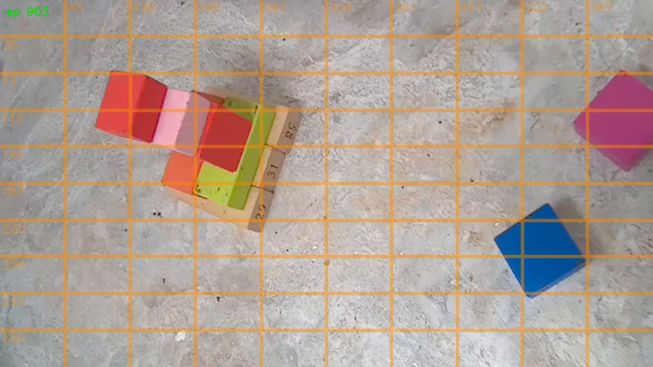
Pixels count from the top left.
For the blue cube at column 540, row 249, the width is 30 millimeters.
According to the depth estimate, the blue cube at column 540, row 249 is 229 millimeters from the camera.
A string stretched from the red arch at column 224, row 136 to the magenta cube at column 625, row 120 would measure 202 millimeters.
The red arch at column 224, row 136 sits 283 millimeters from the camera.
